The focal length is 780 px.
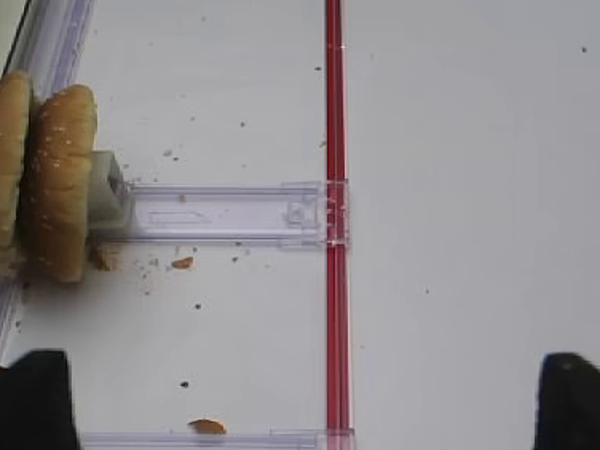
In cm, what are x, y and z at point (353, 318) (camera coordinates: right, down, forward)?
(2.6, 4.5, 37.7)

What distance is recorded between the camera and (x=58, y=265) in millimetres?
354

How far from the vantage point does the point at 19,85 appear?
33.8cm

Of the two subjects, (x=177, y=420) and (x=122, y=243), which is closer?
(x=177, y=420)

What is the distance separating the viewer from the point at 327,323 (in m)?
0.376

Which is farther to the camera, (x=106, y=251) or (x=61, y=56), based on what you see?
(x=61, y=56)

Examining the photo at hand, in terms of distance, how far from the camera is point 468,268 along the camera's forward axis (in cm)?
39.1

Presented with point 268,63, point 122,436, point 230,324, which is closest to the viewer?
point 122,436

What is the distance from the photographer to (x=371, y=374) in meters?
0.361

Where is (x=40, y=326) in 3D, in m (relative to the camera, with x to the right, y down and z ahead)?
(-0.124, 0.048, 0.377)

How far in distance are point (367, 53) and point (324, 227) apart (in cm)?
13.4

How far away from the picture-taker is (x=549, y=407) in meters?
0.112

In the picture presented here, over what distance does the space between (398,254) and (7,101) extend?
7.79 inches

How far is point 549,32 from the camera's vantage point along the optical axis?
48.7cm

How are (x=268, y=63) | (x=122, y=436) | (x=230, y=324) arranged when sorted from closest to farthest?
(x=122, y=436) < (x=230, y=324) < (x=268, y=63)

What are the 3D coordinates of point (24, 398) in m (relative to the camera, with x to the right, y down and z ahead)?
(-0.035, 0.022, 0.101)

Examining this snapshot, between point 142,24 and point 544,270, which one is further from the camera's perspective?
point 142,24

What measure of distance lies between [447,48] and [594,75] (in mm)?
88

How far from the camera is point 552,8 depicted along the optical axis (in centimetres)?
49.9

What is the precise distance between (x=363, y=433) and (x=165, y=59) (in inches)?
10.24

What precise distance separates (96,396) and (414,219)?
17.9cm

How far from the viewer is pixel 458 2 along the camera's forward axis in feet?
1.656

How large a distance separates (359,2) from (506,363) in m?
0.260
